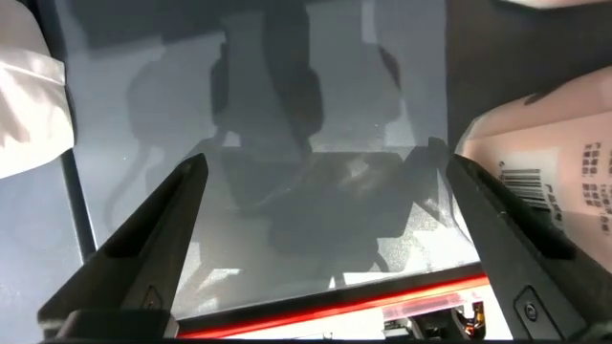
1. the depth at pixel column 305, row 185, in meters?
~0.149 meters
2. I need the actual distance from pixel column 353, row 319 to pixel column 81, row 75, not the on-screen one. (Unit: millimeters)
~176 millimeters
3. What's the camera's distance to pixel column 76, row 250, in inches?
~5.8 inches
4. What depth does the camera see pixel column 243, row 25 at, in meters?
~0.147 meters
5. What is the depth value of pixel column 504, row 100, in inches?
~5.9 inches
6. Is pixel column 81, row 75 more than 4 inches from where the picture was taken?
yep
